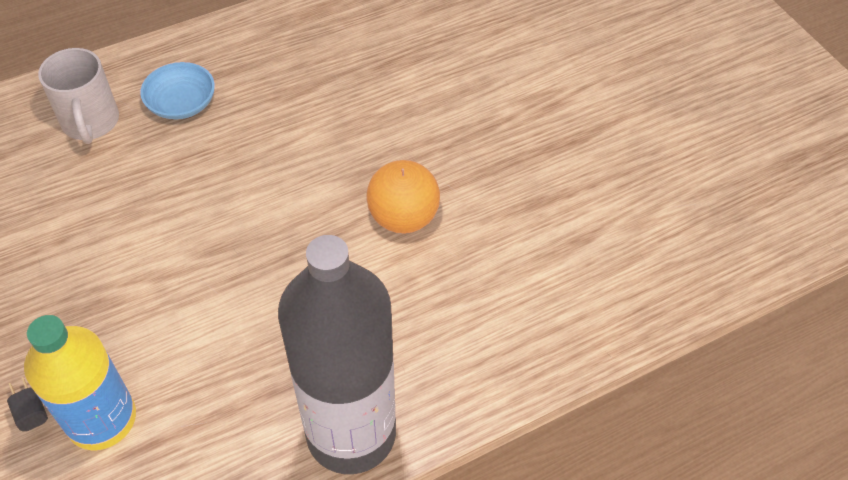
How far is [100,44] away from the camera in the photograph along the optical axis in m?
2.265

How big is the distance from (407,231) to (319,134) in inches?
7.62

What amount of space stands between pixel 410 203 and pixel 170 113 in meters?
0.348

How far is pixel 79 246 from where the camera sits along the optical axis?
105.8 centimetres

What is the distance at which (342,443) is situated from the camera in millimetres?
851

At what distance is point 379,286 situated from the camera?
2.435 ft

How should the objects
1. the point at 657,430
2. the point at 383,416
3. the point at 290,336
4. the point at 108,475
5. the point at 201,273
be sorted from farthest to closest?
the point at 657,430 → the point at 201,273 → the point at 108,475 → the point at 383,416 → the point at 290,336

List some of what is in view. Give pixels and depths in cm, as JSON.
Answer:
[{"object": "mug", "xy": [83, 103], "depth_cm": 109.9}, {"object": "bowl", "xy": [177, 90], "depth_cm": 118.7}]

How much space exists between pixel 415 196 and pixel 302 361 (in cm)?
32.2

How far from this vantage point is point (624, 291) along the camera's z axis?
1.030 meters

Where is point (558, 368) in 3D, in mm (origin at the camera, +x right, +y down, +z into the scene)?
(137, 131, 977)

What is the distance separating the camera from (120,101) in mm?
1181

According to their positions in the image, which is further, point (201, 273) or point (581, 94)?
point (581, 94)

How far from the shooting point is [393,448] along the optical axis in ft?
3.040

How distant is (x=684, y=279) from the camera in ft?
3.411

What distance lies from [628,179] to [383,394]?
0.456m

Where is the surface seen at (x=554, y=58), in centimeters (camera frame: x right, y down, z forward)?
(16.7, -23.2, 123.0)

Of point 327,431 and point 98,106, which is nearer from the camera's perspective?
point 327,431
